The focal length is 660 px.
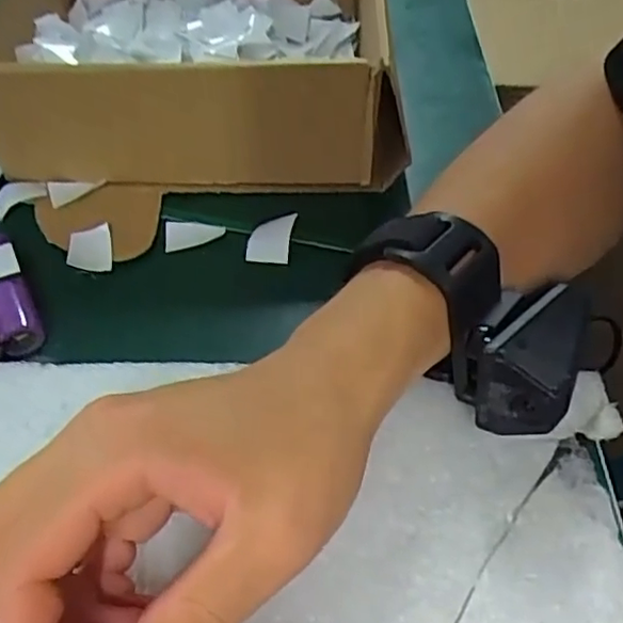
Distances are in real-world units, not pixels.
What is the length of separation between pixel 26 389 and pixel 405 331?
15.3 cm

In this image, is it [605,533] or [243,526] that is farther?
[605,533]

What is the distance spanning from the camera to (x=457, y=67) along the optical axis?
1.444ft

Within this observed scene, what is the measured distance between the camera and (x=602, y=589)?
212 millimetres

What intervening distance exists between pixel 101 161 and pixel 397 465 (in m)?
0.22

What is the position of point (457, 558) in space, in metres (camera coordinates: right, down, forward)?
(0.049, 0.084, 0.222)

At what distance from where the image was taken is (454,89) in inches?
16.78

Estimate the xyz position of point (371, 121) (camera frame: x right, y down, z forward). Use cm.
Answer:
(3.0, -9.4, 32.4)

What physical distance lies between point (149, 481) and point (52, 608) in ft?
0.12

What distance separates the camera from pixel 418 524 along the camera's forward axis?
0.23m

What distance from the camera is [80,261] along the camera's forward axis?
31.9 cm

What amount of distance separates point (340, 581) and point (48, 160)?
0.26 m

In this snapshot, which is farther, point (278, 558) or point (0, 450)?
point (0, 450)

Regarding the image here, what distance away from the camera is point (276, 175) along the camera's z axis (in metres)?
0.35

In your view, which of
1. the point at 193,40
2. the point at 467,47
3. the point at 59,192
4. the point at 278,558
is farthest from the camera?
the point at 467,47

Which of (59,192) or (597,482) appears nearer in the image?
(597,482)

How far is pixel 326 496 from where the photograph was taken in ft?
0.58

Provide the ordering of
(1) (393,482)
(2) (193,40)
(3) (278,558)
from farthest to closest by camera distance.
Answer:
(2) (193,40) > (1) (393,482) > (3) (278,558)

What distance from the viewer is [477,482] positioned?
241 mm

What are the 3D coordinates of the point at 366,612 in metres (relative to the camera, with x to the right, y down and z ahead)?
(0.018, 0.096, 0.210)

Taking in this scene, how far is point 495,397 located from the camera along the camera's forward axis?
8.92 inches

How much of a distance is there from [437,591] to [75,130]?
266 millimetres

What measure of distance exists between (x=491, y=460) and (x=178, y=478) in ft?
0.42
